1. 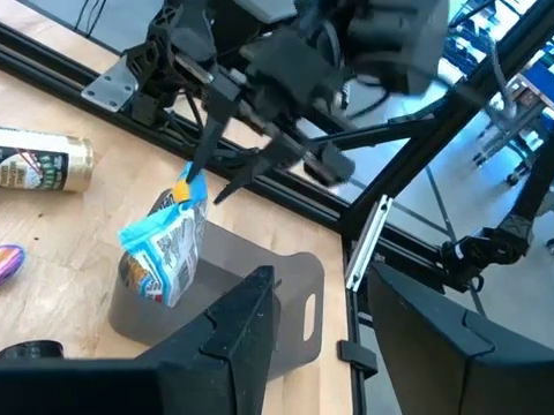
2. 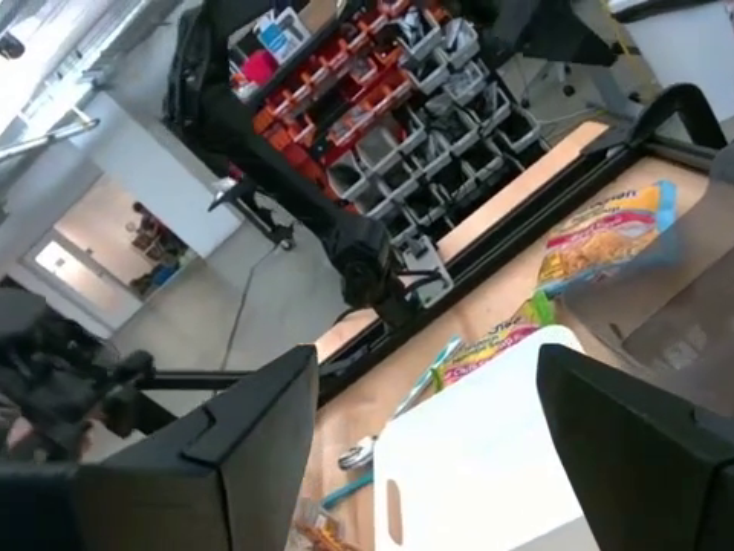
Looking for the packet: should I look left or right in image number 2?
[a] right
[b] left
[a]
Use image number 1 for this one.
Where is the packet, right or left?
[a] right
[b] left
[b]
